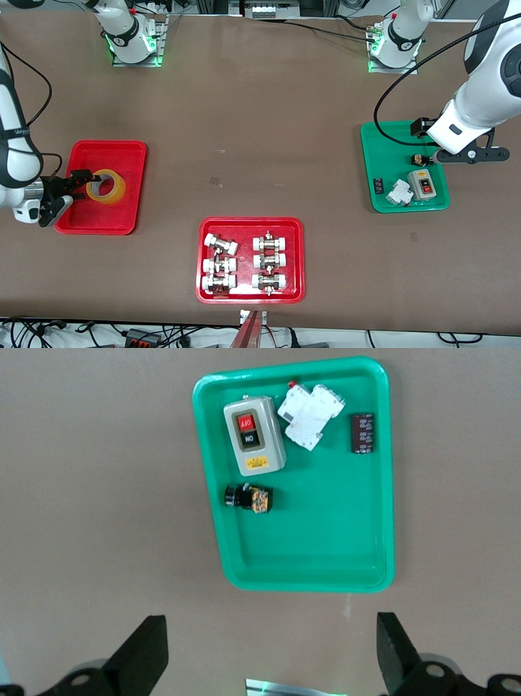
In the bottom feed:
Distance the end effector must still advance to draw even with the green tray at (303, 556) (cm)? Roughly 39.1 centimetres ahead of the tips.
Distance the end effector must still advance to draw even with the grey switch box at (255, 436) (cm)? Roughly 30.6 centimetres ahead of the tips.
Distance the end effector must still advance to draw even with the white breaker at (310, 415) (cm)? Roughly 30.2 centimetres ahead of the tips.
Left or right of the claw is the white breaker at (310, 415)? Right, no doubt.
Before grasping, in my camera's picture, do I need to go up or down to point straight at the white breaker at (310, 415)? Up, as the camera sees it.
